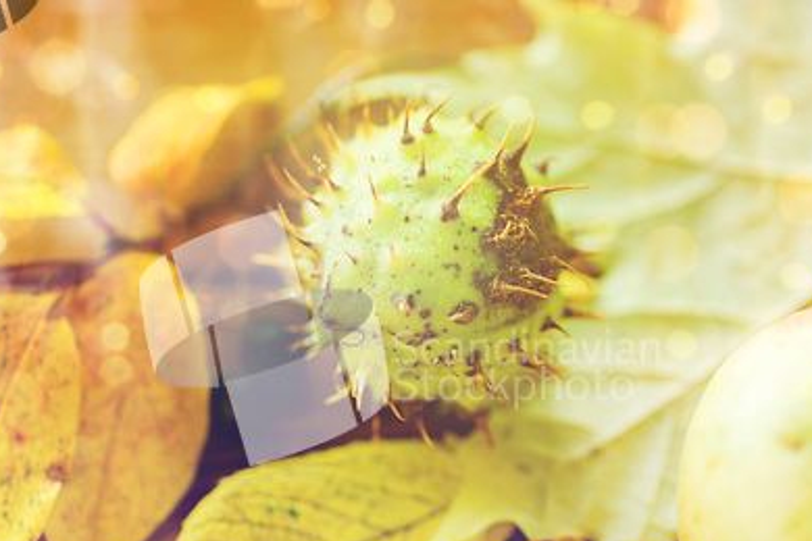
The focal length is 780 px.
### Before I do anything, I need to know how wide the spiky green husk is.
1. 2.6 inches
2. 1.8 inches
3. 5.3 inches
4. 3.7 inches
2.

